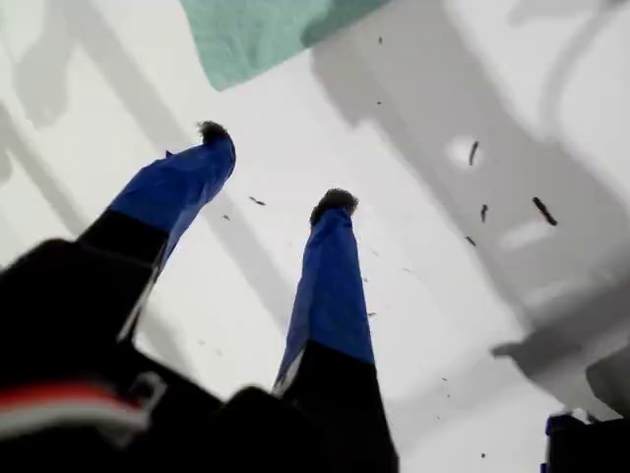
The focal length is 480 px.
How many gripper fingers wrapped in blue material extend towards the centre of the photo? Two fingers
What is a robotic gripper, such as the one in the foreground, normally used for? It is normally used for grasping, holding and moving objects.
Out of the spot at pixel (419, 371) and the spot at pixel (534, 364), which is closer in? spot at pixel (534, 364)
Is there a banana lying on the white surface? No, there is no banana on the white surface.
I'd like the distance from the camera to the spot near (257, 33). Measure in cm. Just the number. 23.5
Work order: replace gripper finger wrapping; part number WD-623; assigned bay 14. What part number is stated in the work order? WD-623
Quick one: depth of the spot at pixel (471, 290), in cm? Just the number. 25.3
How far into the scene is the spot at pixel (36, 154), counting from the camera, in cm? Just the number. 36.1
